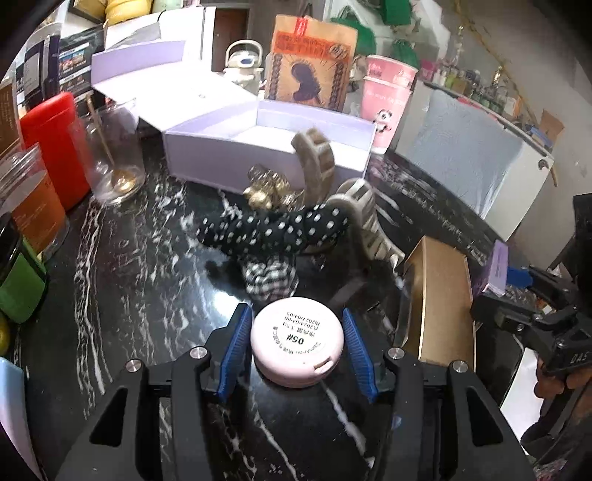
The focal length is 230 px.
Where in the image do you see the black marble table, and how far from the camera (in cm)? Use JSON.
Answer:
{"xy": [111, 296], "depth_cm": 12.7}

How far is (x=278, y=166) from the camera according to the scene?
19.1 cm

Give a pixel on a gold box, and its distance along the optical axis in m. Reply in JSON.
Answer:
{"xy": [440, 300], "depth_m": 0.114}

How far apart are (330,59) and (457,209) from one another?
339 millimetres

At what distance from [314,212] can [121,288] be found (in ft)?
0.50

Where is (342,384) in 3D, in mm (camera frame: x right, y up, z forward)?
(27, -78, 113)

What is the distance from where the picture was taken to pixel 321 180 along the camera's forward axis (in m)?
0.15

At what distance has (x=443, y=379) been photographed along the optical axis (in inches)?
2.44

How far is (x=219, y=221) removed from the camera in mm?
140

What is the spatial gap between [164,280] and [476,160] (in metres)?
0.97

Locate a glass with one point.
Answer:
(114,163)

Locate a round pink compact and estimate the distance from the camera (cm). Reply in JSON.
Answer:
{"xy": [296, 339], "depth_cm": 9.8}

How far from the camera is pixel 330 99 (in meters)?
0.36

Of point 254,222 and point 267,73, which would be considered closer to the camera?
point 254,222

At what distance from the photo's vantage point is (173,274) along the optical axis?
0.495 feet

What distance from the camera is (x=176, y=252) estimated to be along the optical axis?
0.541 ft

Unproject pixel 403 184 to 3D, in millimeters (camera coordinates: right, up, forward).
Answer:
(158, 96, 295)

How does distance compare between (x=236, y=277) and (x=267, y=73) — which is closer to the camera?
(x=236, y=277)

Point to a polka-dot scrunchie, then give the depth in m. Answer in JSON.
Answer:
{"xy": [273, 231], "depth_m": 0.129}

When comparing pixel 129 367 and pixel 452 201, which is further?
pixel 452 201

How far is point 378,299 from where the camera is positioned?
0.16 meters

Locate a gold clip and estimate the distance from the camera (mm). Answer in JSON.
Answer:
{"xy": [264, 191], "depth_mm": 165}

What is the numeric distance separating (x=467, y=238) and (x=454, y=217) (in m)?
0.04
